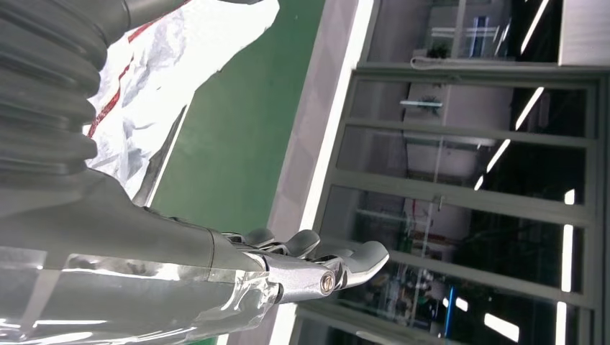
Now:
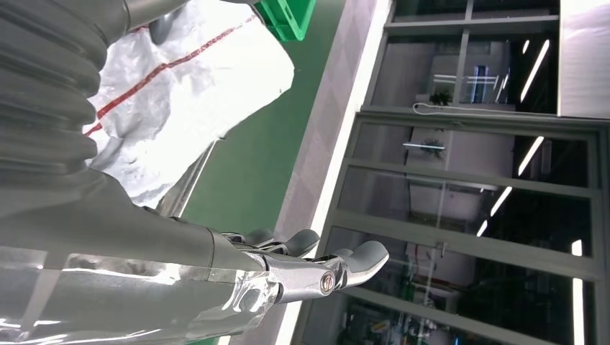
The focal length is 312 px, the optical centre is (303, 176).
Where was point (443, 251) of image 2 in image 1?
[440, 205]
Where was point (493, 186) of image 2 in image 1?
[490, 140]
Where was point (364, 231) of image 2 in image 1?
[362, 189]
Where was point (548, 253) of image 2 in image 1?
[542, 203]
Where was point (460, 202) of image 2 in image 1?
[457, 159]
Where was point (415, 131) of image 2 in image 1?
[412, 87]
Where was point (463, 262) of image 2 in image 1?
[460, 215]
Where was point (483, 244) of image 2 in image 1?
[480, 197]
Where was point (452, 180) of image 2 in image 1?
[449, 135]
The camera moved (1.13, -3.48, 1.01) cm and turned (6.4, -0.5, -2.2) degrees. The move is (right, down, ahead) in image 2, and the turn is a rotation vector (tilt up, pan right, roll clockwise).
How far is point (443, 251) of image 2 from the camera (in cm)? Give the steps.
In image 1: (440, 205)
Lens distortion: small
Corrected for the turn = (440, 205) rotated by (-6.4, 0.5, 2.2) degrees = (444, 246)
Disparity in y = 246 − 251 = -5 px, too small to triangulate
Depth ≈ 261.8 cm
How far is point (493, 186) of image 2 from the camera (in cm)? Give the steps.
In image 1: (490, 140)
Lens distortion: small
Corrected for the turn = (490, 140) rotated by (-6.4, 0.5, 2.2) degrees = (493, 182)
Disparity in y = 182 − 186 = -4 px, too small to triangulate
Depth ≈ 267.1 cm
